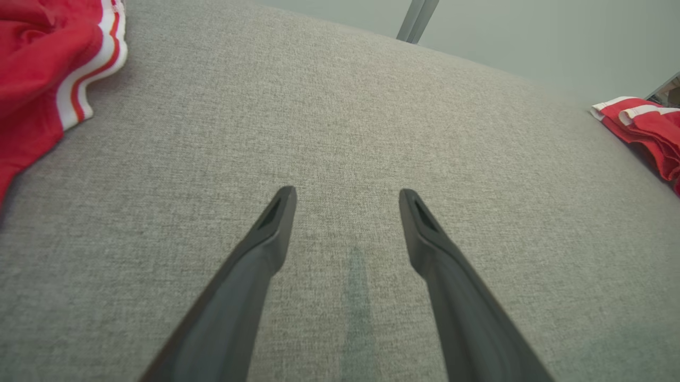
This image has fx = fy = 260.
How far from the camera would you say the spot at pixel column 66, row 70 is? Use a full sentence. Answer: The spot at pixel column 66, row 70 is at a depth of 114 millimeters.
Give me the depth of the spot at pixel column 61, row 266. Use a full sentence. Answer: The camera is separated from the spot at pixel column 61, row 266 by 94 millimeters.
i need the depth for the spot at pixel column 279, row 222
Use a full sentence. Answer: The distance between the lens and the spot at pixel column 279, row 222 is 82 millimeters.
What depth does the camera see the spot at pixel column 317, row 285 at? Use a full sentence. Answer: Measured from the camera, the spot at pixel column 317, row 285 is 117 millimeters away.
